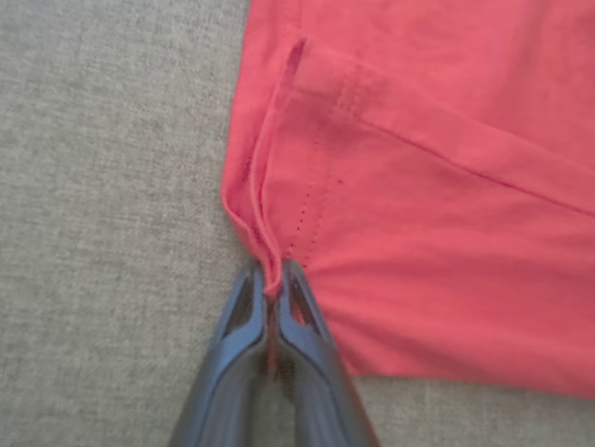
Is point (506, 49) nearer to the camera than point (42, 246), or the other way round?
point (42, 246)
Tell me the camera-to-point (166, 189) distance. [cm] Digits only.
10
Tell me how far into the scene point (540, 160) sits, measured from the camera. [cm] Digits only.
13
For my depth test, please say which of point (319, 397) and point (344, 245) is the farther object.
point (344, 245)
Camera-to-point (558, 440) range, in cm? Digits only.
12
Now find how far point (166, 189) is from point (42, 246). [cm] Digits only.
3
